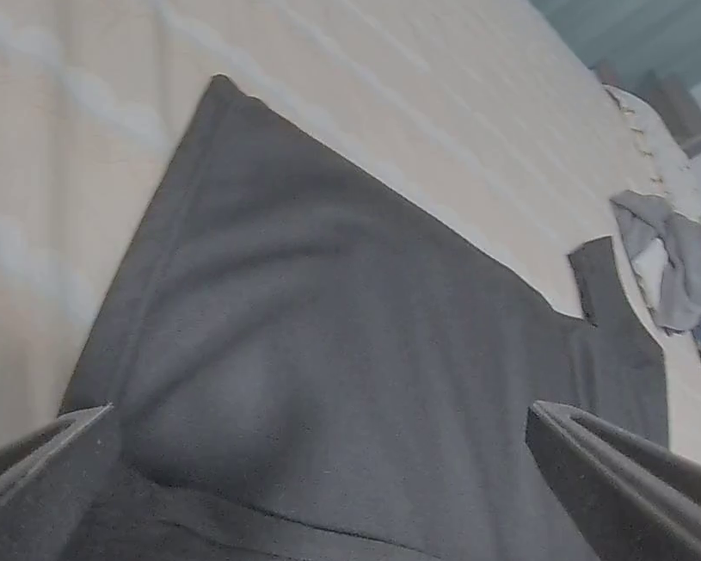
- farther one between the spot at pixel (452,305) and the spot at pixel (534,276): the spot at pixel (534,276)
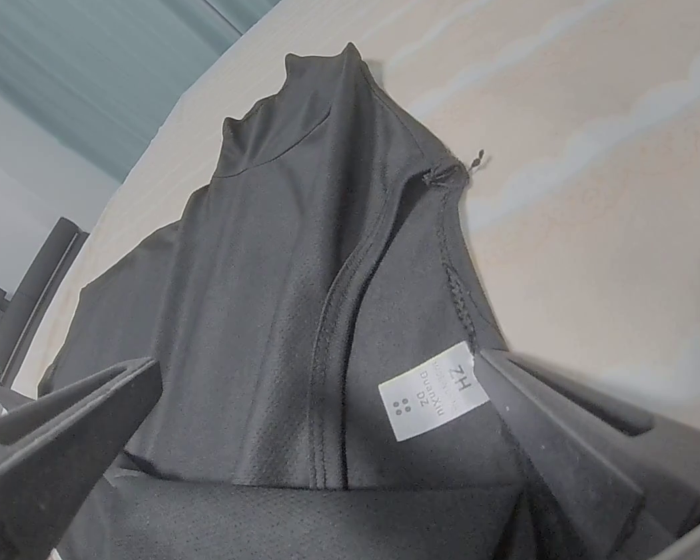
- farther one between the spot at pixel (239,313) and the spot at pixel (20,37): the spot at pixel (20,37)
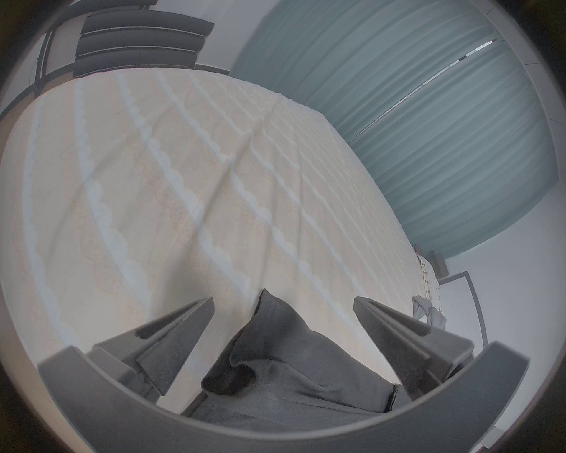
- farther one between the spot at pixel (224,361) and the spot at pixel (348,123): the spot at pixel (348,123)
